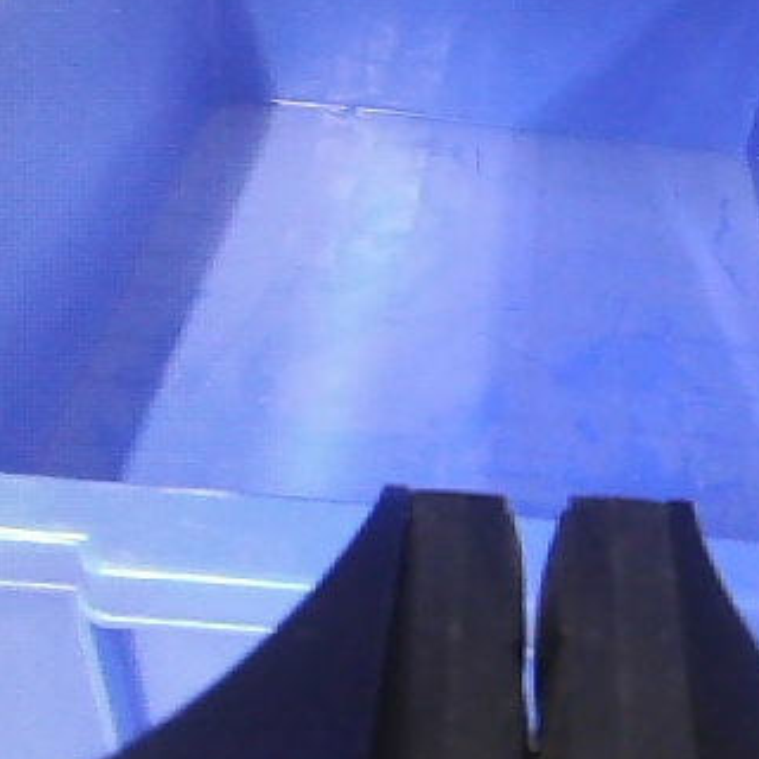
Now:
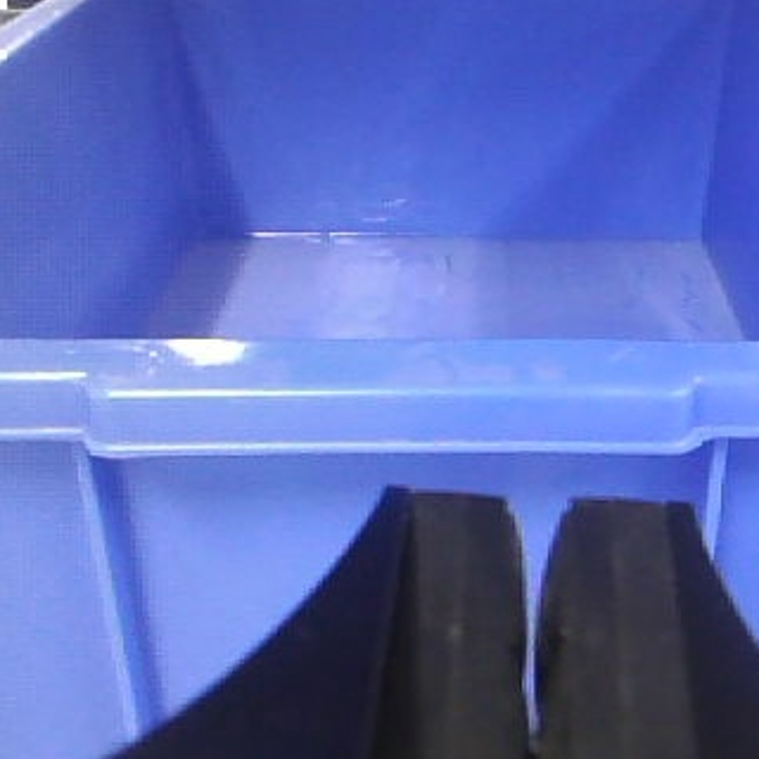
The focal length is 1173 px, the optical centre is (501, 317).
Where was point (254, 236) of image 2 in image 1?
[277, 104]
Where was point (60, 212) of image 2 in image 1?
[72, 128]
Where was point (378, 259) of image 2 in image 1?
[405, 148]
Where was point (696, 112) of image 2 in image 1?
out of view
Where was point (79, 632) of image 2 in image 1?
[73, 704]
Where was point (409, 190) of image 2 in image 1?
[443, 73]
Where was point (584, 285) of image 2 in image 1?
[617, 204]
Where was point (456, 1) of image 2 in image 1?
out of view
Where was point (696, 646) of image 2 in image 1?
on the gripper
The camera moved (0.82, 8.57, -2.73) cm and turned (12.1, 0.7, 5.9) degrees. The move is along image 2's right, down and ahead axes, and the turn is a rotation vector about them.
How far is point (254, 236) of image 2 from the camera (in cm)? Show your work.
Match in image 1: (277, 104)
Lens distortion: small
Corrected for the turn = (277, 104) rotated by (-12.1, -0.7, -5.9) degrees = (257, 378)
Parallax in y = 378 - 236 = 142 px
Pixels from centre = 378 - 317 = 61 px
Depth = (focal length * move down - pixels from centre * move ahead) / parallax = (1173 * 8.57 - 61 * (-2.73)) / 142 = (10052.61 - (-166.53)) / 142 = 10219.14 / 142 = 72.0 cm
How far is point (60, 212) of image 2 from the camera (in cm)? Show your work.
Match in image 1: (72, 128)
Lens distortion: small
Corrected for the turn = (72, 128) rotated by (-12.1, -0.7, -5.9) degrees = (55, 422)
Parallax in y = 422 - 212 = 210 px
Pixels from centre = 422 - 317 = 105 px
Depth = (focal length * move down - pixels from centre * move ahead) / parallax = (1173 * 8.57 - 105 * (-2.73)) / 210 = (10052.61 - (-286.65)) / 210 = 10339.26 / 210 = 49.2 cm
